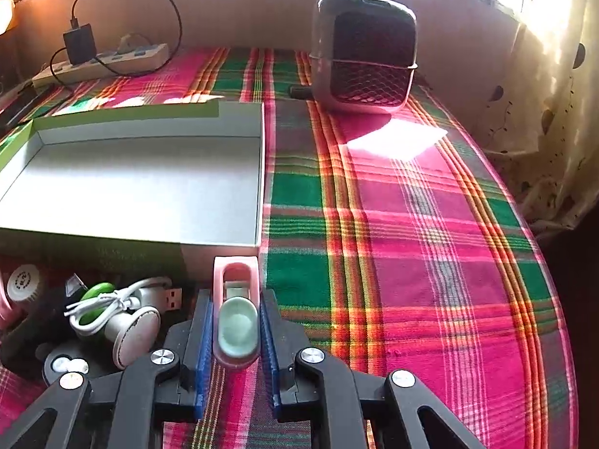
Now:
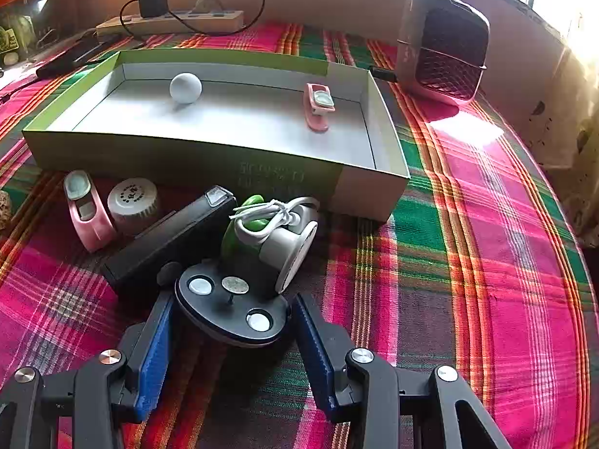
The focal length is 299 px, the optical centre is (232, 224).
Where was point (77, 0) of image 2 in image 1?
[18, 48]
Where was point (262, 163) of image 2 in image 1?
[113, 247]
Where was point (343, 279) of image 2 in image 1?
hidden
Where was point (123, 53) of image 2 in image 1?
[36, 121]
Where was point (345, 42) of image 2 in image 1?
[271, 60]
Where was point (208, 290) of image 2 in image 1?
[64, 368]
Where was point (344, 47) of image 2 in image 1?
[268, 66]
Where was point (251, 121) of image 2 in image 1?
[138, 183]
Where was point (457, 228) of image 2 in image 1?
[352, 276]
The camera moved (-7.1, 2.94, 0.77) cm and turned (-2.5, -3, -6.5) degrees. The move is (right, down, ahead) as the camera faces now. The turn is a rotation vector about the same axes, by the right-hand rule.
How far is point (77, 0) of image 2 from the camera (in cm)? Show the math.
Match in image 1: (18, 48)
Lens distortion: too large to triangulate
Estimated depth ≈ 45.4 cm
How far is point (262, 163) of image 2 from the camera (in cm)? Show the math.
Match in image 1: (113, 247)
Lens distortion: too large to triangulate
Estimated depth ≈ 14.5 cm
